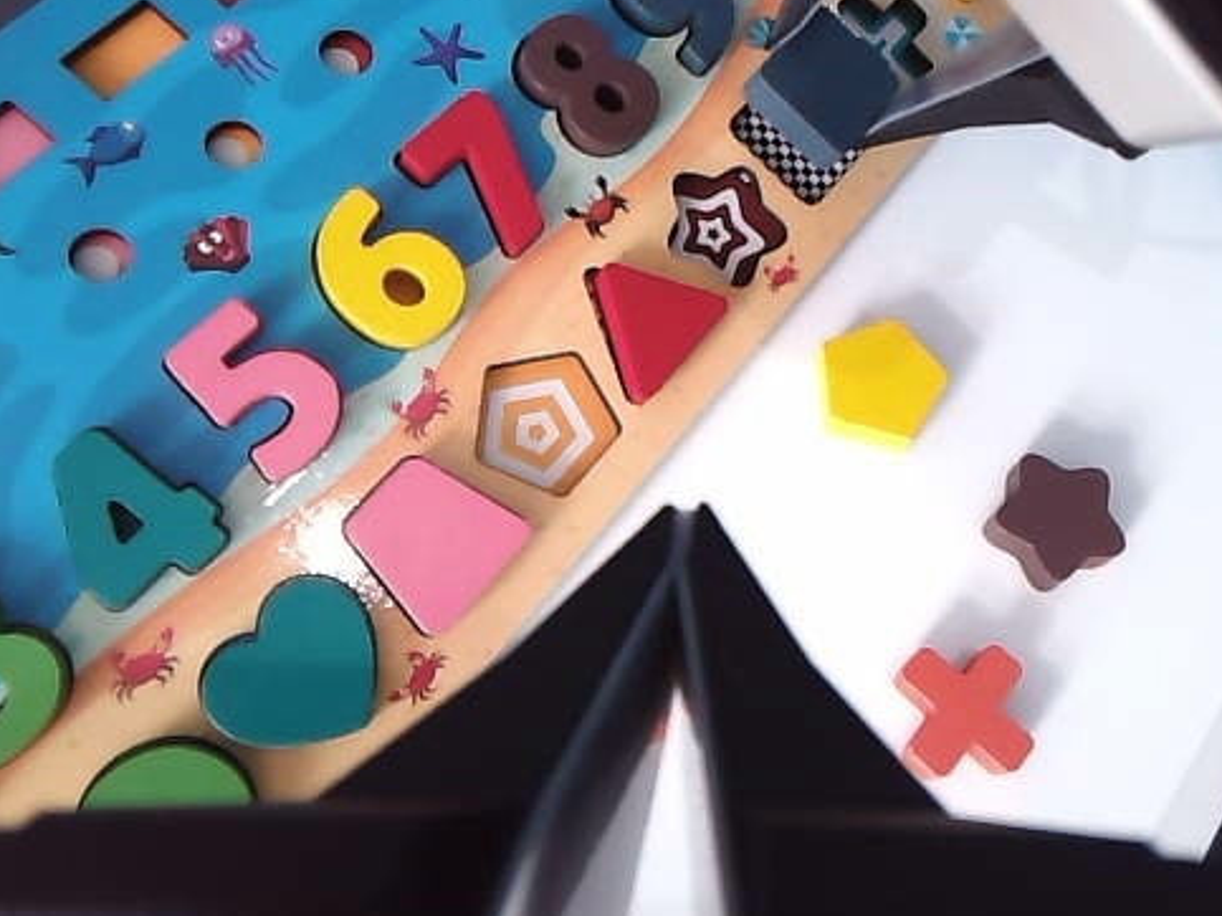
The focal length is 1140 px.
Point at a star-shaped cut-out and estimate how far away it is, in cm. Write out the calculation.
Pixel: (1053, 522)
Endpoints: (1011, 471), (1102, 562)
Span in the image = √((1102 - 1011)² + (562 - 471)²) = 129 px
Physical span ≈ 3.3 cm
Distance = focal length · physical span / span in the image = 1140 · 3.3 / 129 = 29.2 cm
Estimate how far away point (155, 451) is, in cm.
25.4
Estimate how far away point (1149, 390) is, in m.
0.333
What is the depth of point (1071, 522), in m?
0.302
